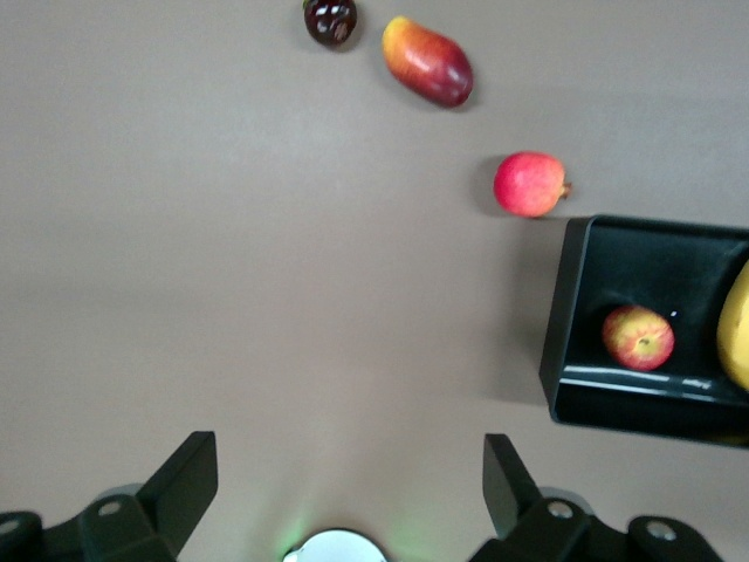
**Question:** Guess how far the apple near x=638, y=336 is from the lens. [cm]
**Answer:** 51.6 centimetres

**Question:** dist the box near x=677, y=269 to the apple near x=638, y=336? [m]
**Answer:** 0.120 metres

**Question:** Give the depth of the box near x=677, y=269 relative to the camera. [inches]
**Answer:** 22.2 inches

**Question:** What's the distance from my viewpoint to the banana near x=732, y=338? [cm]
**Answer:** 53.4 centimetres

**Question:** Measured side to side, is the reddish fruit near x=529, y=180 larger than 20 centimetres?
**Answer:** no

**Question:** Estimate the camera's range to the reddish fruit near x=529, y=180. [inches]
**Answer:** 19.5 inches

